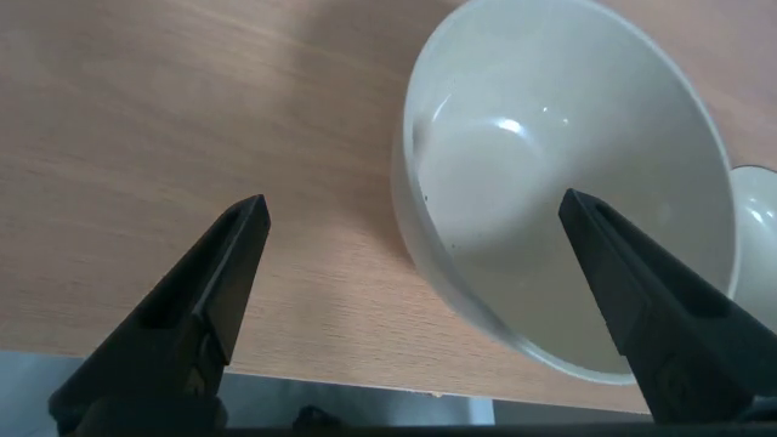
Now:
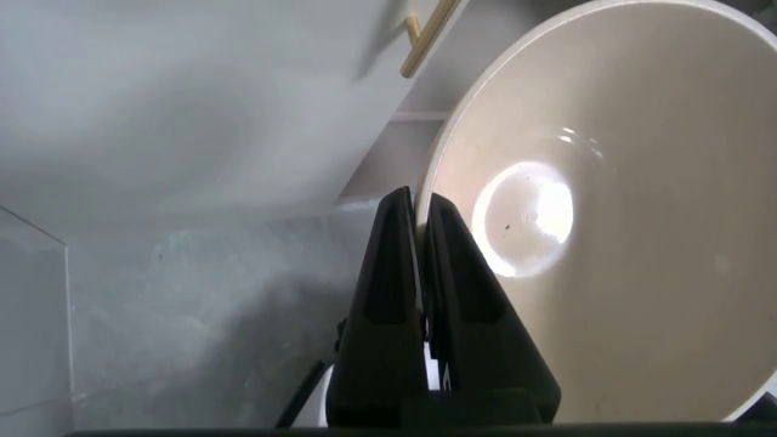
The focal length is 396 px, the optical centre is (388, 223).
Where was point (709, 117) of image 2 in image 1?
out of view
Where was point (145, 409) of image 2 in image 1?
out of view
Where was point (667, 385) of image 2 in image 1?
out of view
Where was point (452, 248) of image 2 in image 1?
on the gripper
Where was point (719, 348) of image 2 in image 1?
out of view
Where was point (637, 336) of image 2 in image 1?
out of view
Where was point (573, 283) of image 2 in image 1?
out of view
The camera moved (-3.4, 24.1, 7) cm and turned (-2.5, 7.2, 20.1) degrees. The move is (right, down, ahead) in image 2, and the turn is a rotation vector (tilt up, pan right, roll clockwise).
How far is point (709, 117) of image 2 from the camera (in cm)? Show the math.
Match in image 1: out of view, so can't triangulate
Depth: about 14.2 cm
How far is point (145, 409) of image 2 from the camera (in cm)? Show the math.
Match in image 1: out of view, so can't triangulate
Depth: about 63.0 cm
